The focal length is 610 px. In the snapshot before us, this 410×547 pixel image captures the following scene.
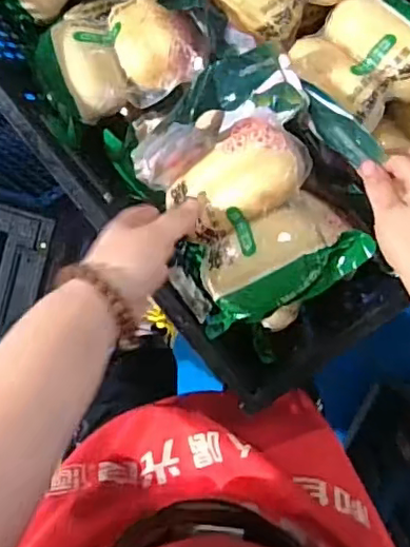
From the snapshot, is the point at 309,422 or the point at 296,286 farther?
the point at 309,422

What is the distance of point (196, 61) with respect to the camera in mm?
569

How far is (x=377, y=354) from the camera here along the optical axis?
3.897ft

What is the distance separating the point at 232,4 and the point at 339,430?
3.025 feet

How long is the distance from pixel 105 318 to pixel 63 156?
0.754 ft

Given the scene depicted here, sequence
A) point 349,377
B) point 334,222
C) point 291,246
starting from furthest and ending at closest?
1. point 349,377
2. point 334,222
3. point 291,246

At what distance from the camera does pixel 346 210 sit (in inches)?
24.79

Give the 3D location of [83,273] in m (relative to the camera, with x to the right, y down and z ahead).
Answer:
(-0.082, -0.002, 0.422)

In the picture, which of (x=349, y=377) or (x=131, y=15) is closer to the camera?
(x=131, y=15)

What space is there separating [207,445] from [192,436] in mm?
19

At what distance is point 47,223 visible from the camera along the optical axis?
61.6 centimetres

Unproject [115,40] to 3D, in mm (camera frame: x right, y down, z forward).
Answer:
(-90, -231, 573)

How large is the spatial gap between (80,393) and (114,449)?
310 millimetres

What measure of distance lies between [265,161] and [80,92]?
191 millimetres

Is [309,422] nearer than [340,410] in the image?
Yes

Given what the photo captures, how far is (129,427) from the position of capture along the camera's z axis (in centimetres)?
73.0

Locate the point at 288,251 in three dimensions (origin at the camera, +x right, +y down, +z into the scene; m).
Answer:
(0.074, -0.021, 0.546)

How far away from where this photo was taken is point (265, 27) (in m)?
0.565

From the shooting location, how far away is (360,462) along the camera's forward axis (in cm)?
119.9

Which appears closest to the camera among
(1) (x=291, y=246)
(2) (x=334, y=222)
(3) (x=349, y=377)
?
(1) (x=291, y=246)

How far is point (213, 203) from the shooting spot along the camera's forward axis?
55.0 cm

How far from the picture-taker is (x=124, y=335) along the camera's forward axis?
1.487ft

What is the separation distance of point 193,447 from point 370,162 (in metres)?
0.357
